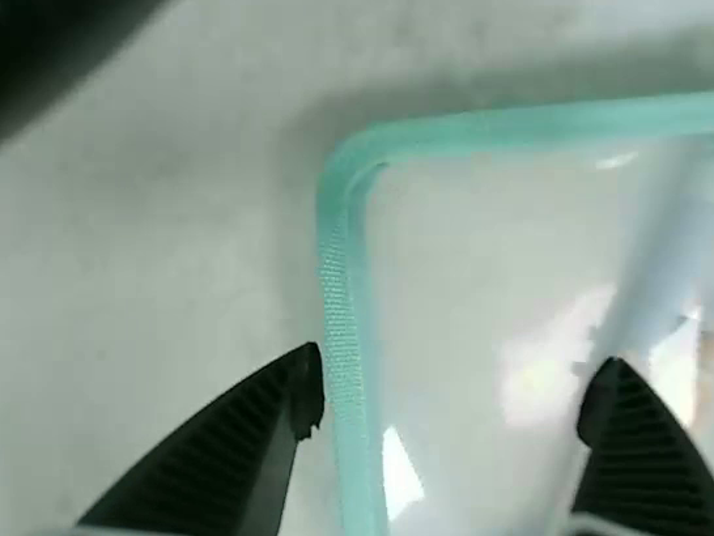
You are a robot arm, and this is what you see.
Q1. How far does the spot at pixel (502, 486) lie from the point of view of this shot?
A1. 20.5 centimetres.

Q2. Which one is farther, camera-wise: the spot at pixel (438, 47) or the spot at pixel (236, 405)?
A2. The spot at pixel (438, 47).

Q3. depth of the spot at pixel (113, 513)
A3. 8.2 centimetres.

Q4. Work out how far the spot at pixel (565, 103) is from the camera's viewpoint.
A4. 17.4 centimetres.

Q5. Tell me how far into the scene the spot at pixel (369, 72) sits, measured from the camera.
A5. 17.1 centimetres.

Q6. At what distance from the camera does the spot at pixel (479, 89) appear?
A6. 17.4 centimetres.

